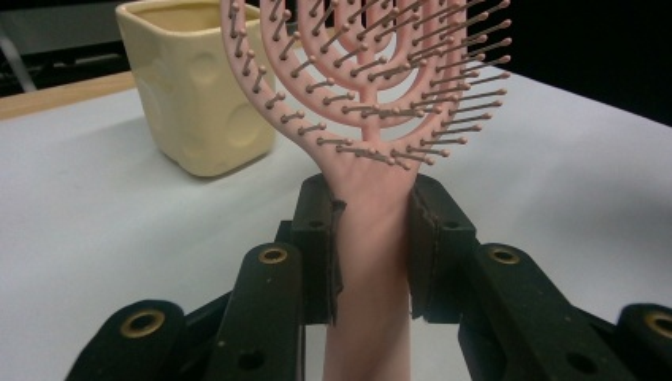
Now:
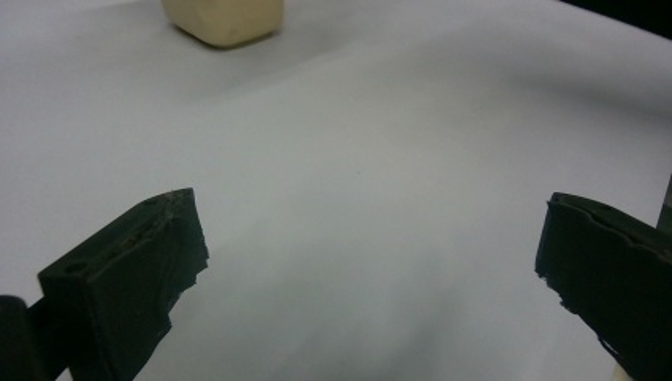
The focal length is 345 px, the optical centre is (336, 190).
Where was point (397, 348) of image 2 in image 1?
out of view
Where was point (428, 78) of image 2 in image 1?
hidden
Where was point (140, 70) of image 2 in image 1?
[119, 214]
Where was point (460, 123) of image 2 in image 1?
hidden
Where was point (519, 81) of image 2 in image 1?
[528, 201]
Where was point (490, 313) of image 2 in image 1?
out of view
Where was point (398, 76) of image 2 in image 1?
hidden
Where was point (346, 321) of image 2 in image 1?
out of view
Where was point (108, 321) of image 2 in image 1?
on the gripper
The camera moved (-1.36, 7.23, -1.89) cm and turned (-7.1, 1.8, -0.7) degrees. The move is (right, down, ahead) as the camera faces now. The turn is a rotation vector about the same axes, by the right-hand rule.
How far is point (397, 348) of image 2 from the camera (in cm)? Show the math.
In image 1: out of view, so can't triangulate
Depth by eye ~ 13.8 cm
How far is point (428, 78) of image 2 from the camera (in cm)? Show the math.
In image 1: hidden, so can't triangulate
Depth by eye ~ 29.1 cm
